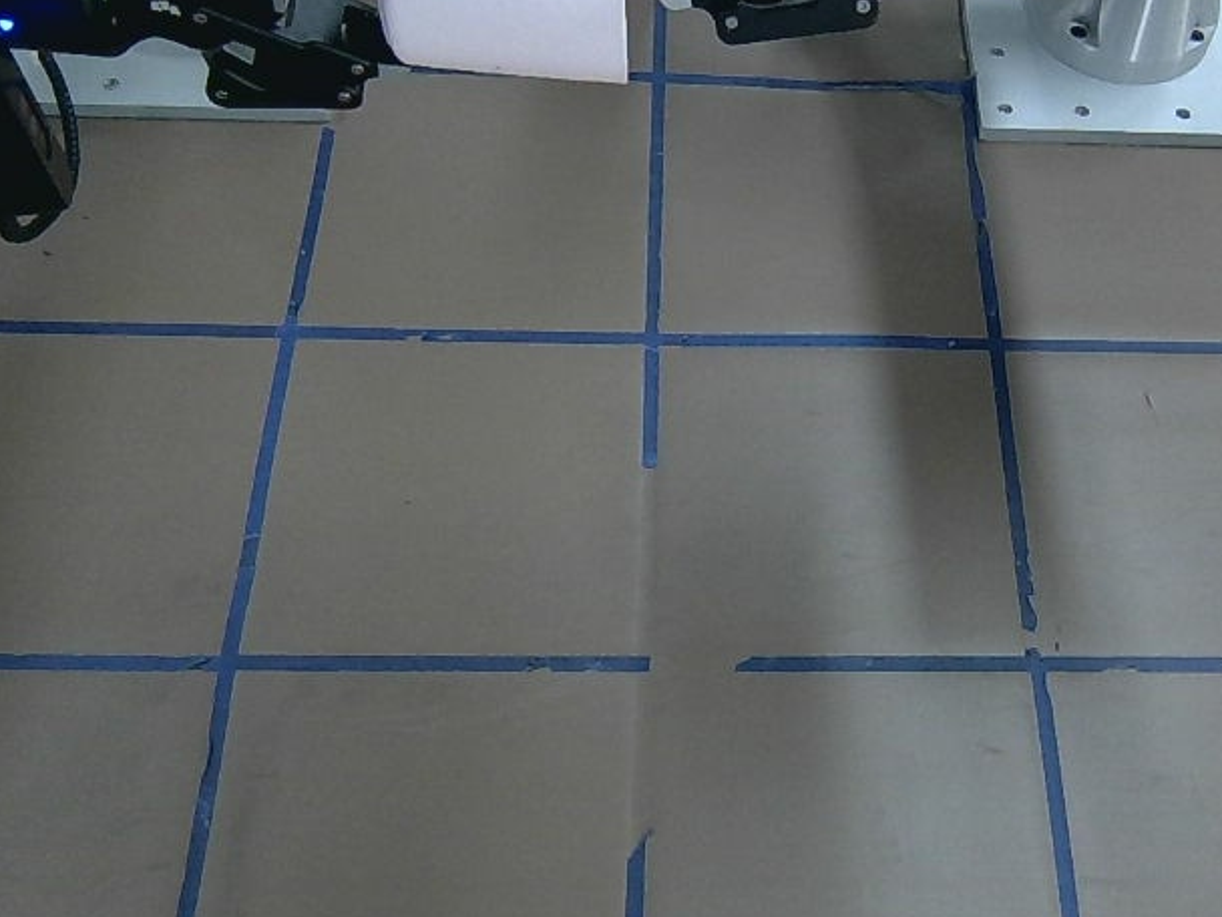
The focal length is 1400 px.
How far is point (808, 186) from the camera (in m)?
1.041
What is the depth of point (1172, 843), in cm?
81.5
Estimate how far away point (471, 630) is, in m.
0.861
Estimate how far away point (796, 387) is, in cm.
95.4
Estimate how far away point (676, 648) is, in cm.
85.9
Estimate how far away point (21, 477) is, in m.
0.899
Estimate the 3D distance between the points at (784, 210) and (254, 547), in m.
0.441
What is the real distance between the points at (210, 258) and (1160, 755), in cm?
72.0
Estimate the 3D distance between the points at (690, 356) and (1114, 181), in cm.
35.9
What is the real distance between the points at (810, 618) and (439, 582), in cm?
23.3
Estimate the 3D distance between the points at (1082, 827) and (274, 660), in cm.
48.8
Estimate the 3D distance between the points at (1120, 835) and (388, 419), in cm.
53.1
